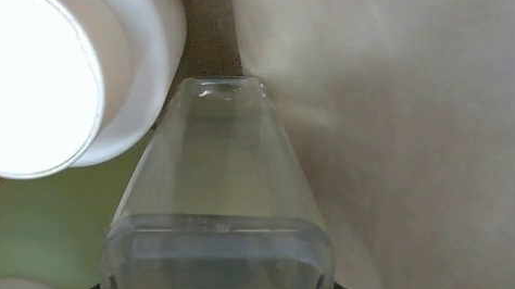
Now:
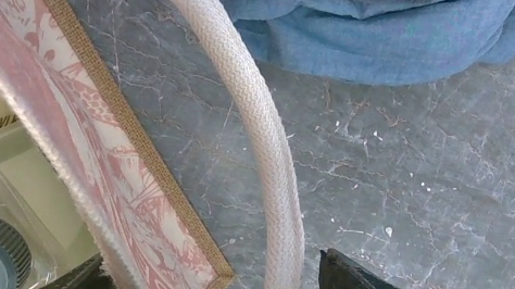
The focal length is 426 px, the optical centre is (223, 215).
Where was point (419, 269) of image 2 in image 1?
out of view
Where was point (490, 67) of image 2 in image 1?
out of view
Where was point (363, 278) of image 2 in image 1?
on the gripper
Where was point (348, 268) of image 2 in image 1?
on the gripper
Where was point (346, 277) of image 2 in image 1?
on the gripper
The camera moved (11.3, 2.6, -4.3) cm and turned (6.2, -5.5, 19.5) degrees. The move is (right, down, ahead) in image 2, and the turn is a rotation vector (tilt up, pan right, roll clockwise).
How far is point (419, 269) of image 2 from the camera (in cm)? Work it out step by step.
Same point in image 1: out of view, so can't triangulate
Depth ≈ 37.0 cm
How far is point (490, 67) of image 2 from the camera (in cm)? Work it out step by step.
Same point in image 1: out of view, so can't triangulate
Depth ≈ 31.2 cm
